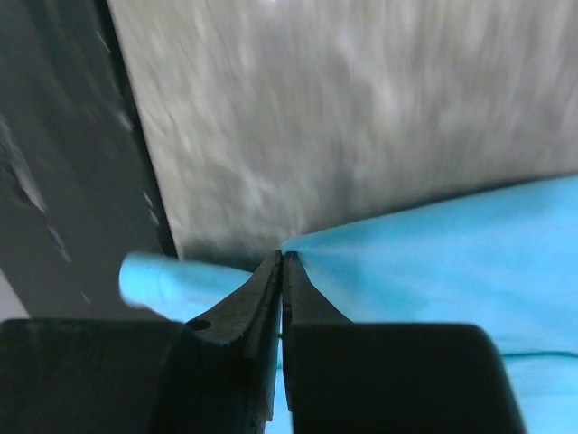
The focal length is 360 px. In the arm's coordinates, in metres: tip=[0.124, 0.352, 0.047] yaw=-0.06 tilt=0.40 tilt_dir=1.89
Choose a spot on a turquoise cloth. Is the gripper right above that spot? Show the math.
Turquoise cloth: at (489, 259)
Going straight down, the gripper lands at: (296, 220)
Error right in the image: about 0.087 m
Error up in the image: about -0.004 m
Image right, in the arm's axes = (cos(yaw), sin(yaw)) = (cos(-0.06), sin(-0.06)) = (0.998, -0.060)
Image up, in the arm's axes = (-sin(yaw), cos(yaw)) = (0.060, 0.998)
Move = error right * image right + error up * image up = 0.087 * (0.998, -0.060) + (-0.004) * (0.060, 0.998) = (0.087, -0.009) m
Target = tip + move = (0.124, 0.352) + (0.087, -0.009) = (0.211, 0.343) m
Length of the move = sqrt(0.087^2 + (-0.009)^2) = 0.087 m
Lined up (within 0.02 m)? 0.087 >= 0.02, so no
